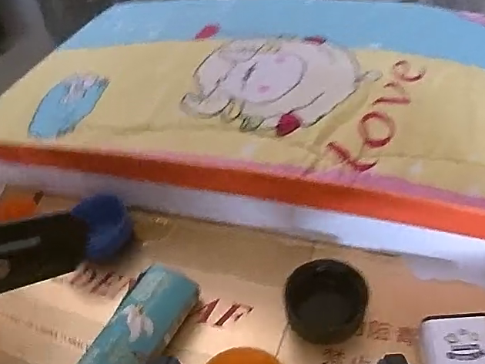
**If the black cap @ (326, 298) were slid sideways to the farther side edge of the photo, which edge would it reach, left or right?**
Left.

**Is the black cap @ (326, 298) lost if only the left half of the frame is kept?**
Yes.

